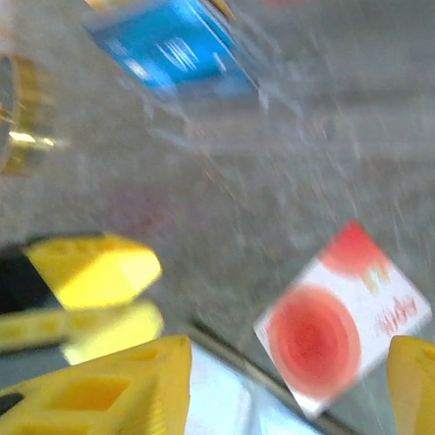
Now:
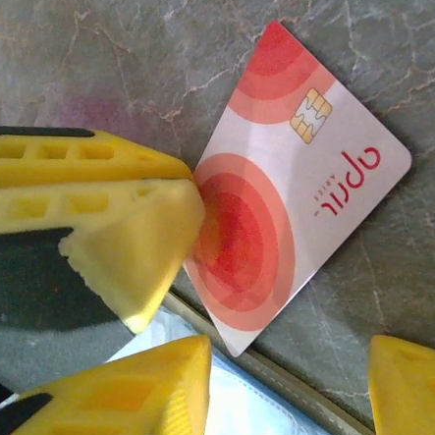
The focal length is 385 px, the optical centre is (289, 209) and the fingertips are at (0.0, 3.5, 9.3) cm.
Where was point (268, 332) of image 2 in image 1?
[338, 405]
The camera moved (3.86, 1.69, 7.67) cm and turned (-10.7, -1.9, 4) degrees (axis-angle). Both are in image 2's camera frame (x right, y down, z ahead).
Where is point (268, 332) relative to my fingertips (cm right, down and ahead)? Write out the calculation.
Match in image 1: (338, 405)
Lens distortion: small
Without the rotation = (338, 405) rotated by (10.7, 1.9, -4) degrees = (357, 318)
Disparity in x = 357 - 268 = 89 px
Pixels from centre = 357 - 289 = 68 px
Depth = (focal length * move right - pixels from centre * move ahead) / disparity = (385 * 3.86 - 68 * 7.67) / 89 = (1486.1 - 521.56) / 89 = 964.54 / 89 = 10.8 cm
Right of the camera = (x - centre x) * depth / focal length = (268 - 289) * 10.8 / 385 = -0.6 cm
Down from the camera = (y - centre y) * depth / focal length = (332 - 209) * 10.8 / 385 = 3.5 cm
Offset = (right, down, depth) - fingertips = (-0.6, 3.5, 10.8) - (0.0, 3.5, 9.3) = (-0.6, 0.0, 1.5) cm
Between the fingers? maybe
